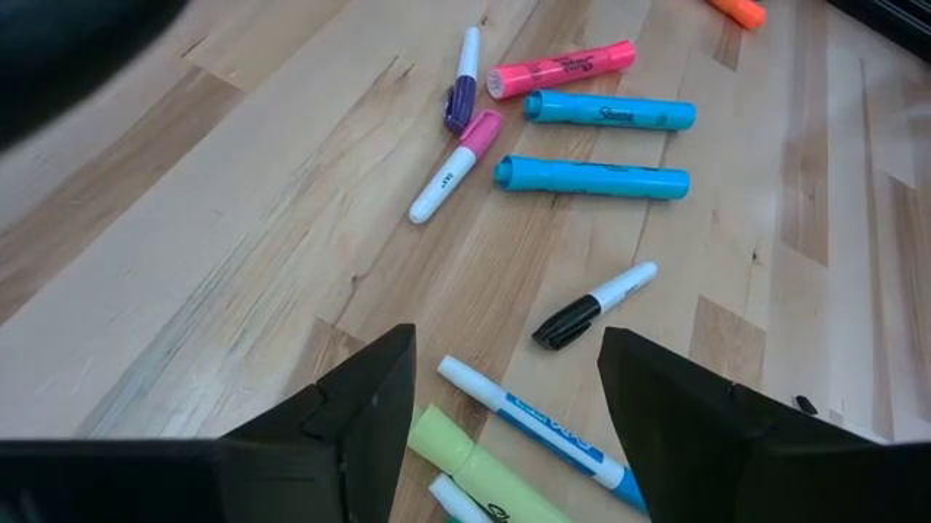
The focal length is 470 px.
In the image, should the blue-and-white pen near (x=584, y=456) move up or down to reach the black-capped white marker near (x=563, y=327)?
up
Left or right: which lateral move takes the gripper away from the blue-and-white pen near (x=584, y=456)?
left
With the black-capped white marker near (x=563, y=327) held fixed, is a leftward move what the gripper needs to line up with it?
no
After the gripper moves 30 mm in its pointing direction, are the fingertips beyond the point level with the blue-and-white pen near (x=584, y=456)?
no
